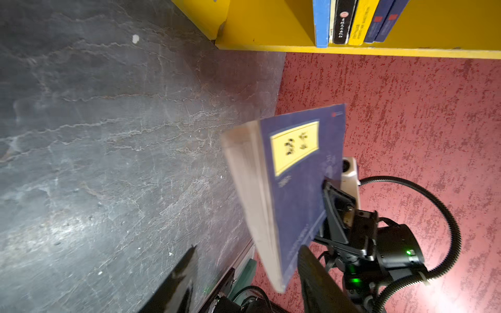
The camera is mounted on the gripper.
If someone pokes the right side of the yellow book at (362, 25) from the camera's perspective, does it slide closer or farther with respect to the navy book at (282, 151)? closer
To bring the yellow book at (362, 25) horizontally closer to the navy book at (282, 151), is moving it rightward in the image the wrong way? yes
